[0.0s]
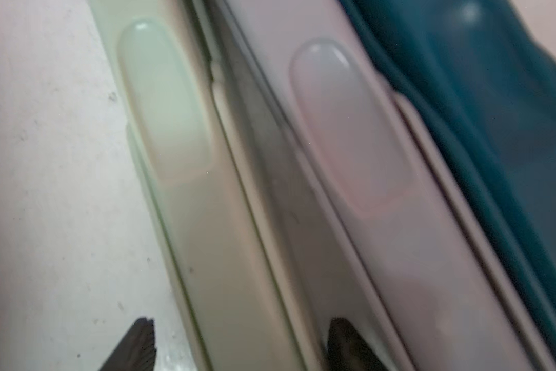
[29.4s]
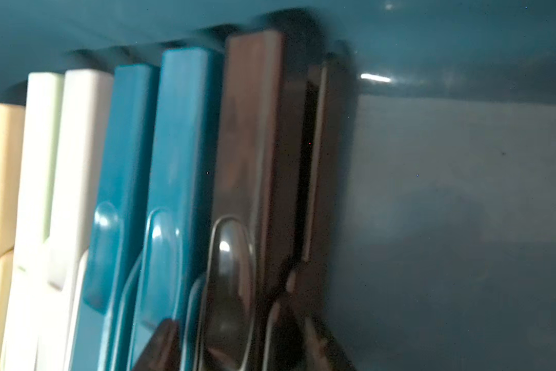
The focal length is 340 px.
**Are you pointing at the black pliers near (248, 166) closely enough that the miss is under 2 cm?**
no

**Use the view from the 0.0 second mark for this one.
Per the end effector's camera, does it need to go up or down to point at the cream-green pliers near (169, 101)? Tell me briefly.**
Up, as the camera sees it.

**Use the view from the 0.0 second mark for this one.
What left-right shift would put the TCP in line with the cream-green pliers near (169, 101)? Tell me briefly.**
That's 1.7 cm to the left.

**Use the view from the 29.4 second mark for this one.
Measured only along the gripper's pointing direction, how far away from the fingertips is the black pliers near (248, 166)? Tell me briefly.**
1.9 cm in the pointing direction.

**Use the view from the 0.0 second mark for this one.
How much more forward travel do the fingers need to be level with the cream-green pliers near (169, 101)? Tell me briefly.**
Approx. 0.9 cm.

